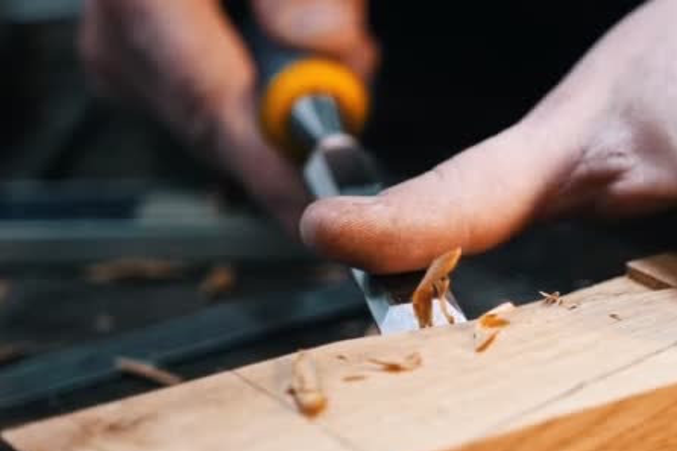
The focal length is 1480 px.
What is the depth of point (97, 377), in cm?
37.7
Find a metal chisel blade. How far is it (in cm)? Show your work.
Pixel: (360, 181)
Edges: (305, 99), (415, 327)
Size in pixels = √((415 − 305)² + (327 − 99)²) = 253 px
Real size ≈ 6.5 cm
Depth = focal length × real size ÷ size in pixels = 1480 × 6.5 ÷ 253 = 38.0 cm
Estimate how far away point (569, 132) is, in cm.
34.0
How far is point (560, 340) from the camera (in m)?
0.279
